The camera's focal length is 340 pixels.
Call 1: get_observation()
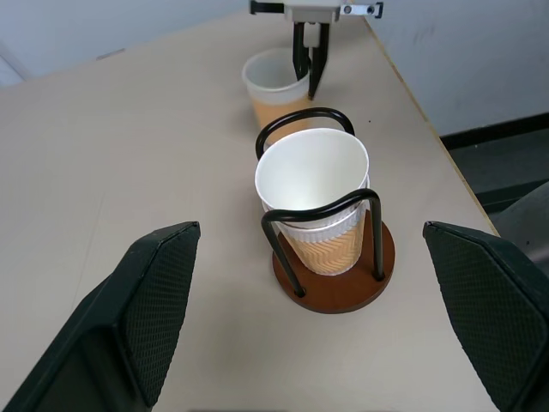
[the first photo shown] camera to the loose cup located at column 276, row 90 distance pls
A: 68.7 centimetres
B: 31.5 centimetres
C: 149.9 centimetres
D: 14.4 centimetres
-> B
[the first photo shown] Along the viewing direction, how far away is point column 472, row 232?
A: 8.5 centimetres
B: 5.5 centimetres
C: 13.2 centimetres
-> A
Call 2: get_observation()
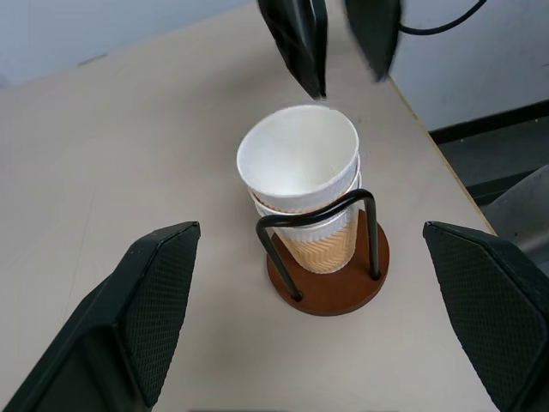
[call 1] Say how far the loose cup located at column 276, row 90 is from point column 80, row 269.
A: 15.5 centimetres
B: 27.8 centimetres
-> B
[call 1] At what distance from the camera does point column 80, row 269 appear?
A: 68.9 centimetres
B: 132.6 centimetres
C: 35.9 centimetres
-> C
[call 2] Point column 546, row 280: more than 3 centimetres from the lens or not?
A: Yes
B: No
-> A
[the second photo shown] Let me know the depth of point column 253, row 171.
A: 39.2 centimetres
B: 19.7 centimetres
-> B
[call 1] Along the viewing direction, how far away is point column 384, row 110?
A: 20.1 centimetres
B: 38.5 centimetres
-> B
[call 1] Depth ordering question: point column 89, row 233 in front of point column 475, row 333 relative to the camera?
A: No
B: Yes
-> A
